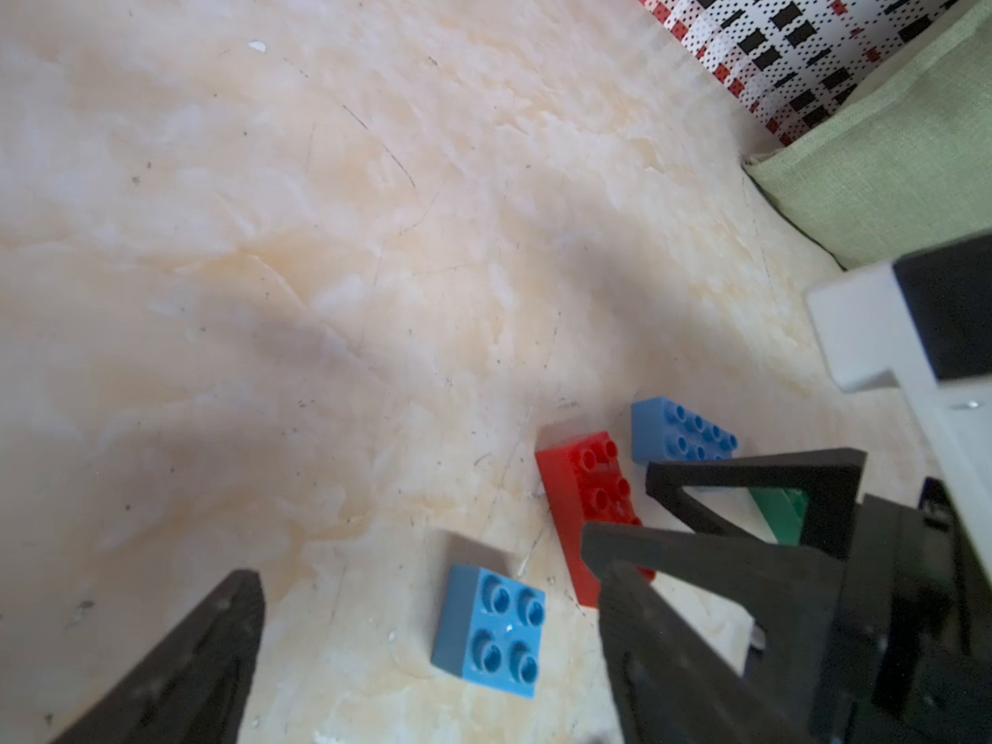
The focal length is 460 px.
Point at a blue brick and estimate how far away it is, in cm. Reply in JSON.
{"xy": [492, 615], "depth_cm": 15.5}
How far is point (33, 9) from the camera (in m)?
0.154
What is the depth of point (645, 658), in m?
0.076
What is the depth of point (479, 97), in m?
0.270
